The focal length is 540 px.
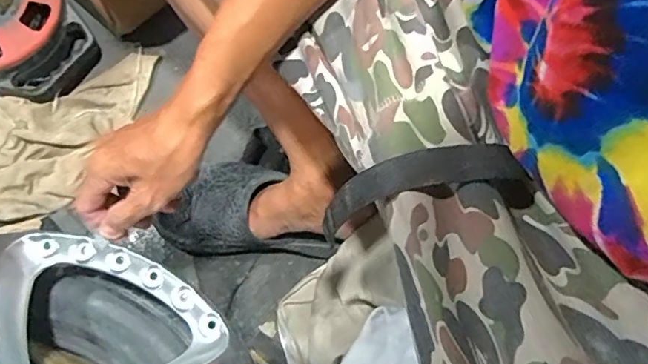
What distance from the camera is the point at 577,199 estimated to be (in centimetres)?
25.6

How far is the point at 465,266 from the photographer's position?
29.6 centimetres

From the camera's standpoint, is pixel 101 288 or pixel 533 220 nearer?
pixel 533 220

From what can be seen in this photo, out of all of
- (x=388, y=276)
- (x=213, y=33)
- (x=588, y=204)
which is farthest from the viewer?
(x=388, y=276)

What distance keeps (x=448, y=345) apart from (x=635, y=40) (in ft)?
0.527

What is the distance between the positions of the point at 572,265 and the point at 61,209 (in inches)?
23.91

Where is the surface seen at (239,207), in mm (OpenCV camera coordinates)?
(-98, 29, 619)

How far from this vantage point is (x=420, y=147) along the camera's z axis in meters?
0.333

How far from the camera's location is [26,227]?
678mm

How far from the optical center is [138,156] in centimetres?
40.3

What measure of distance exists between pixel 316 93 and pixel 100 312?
28.2cm

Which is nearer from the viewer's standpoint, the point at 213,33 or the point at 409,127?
the point at 409,127

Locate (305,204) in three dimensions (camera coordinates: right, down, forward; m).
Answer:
(-0.020, 0.024, 0.596)

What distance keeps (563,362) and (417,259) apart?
84 millimetres

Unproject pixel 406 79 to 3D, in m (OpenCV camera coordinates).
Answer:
(0.055, -0.068, 0.362)

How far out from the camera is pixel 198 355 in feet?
1.363

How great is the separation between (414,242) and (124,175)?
0.235 metres

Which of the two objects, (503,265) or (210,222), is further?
(210,222)

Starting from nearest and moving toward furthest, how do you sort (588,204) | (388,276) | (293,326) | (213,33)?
1. (588,204)
2. (213,33)
3. (388,276)
4. (293,326)

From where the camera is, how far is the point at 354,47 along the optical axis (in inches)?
15.32

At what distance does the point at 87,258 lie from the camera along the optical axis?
46.0 centimetres

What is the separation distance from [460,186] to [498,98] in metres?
0.052

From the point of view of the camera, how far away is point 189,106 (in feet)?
1.283
